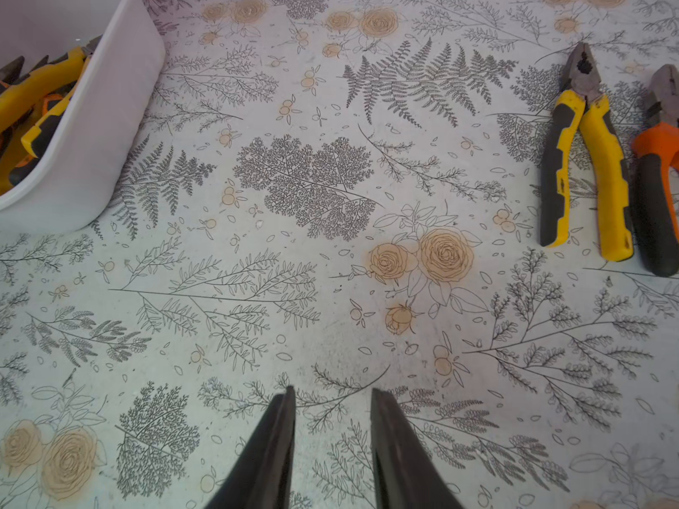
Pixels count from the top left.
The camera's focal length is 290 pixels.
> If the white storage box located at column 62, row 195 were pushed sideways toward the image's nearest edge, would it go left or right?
left
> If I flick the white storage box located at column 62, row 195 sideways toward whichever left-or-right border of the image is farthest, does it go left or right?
right
